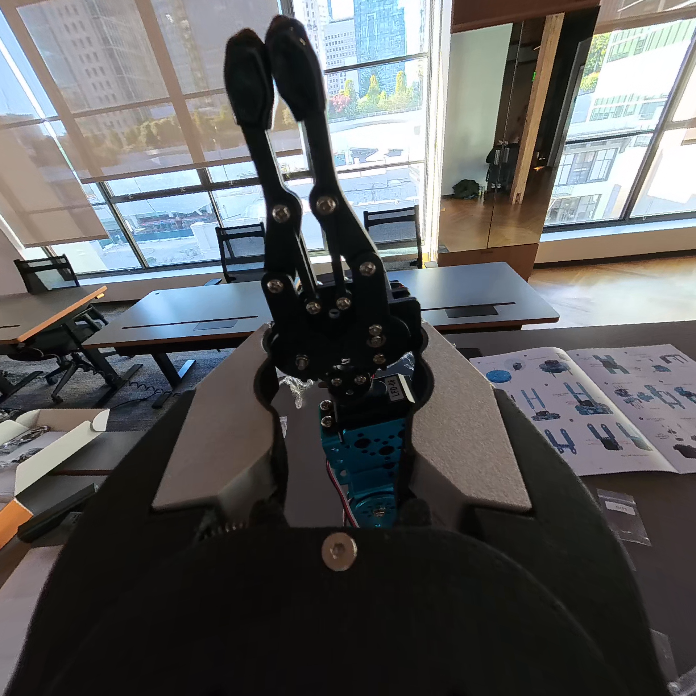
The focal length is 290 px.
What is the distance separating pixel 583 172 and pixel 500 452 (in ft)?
13.92

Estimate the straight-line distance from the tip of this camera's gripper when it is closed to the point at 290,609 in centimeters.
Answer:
12.2

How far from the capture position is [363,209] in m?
3.37

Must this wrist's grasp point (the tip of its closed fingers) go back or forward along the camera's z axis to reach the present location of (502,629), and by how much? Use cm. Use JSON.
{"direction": "back", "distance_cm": 11.1}

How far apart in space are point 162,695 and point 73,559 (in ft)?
0.10

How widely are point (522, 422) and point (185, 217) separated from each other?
4.27 m

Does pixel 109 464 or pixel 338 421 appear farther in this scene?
pixel 109 464

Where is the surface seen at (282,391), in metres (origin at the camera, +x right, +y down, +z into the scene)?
(-0.145, 0.096, 0.645)

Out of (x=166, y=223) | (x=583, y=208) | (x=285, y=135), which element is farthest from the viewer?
(x=166, y=223)

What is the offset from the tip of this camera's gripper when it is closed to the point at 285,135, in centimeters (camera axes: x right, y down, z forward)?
(-63.3, -213.1, 278.9)

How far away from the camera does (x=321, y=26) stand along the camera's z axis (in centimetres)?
248.8

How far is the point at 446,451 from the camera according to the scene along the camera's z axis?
0.07 metres

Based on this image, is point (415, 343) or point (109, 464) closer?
point (415, 343)

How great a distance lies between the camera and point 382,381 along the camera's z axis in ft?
0.47

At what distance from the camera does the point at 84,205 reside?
3328mm

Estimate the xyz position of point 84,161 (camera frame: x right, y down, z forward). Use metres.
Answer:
(-2.845, -2.011, 3.155)

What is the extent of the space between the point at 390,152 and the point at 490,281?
2052mm

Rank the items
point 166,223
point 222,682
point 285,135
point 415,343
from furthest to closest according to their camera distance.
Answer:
point 166,223, point 285,135, point 415,343, point 222,682

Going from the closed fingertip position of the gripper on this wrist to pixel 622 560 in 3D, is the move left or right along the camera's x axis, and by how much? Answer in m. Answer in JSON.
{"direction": "right", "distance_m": 0.050}

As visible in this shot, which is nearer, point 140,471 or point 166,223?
point 140,471

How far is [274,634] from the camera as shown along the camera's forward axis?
41 millimetres

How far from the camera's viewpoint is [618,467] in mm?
423

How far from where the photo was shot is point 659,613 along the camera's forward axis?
305mm

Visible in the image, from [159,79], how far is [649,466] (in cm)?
418.3

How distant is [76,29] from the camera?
8.387 ft

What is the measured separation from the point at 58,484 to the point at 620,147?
15.676 ft

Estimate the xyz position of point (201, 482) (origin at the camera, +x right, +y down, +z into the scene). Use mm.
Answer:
(-33, 30, 65)
